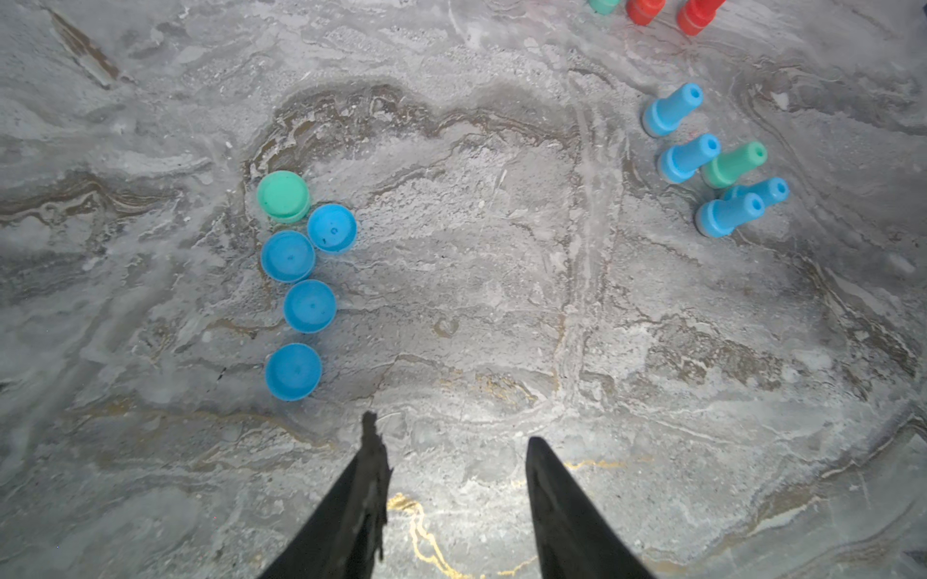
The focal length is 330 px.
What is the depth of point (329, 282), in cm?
18.2
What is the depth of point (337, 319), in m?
0.180
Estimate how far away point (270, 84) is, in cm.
19.5
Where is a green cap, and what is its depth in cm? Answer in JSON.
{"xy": [285, 199], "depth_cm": 18.0}
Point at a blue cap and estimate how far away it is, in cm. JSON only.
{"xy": [294, 365], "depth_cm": 16.6}
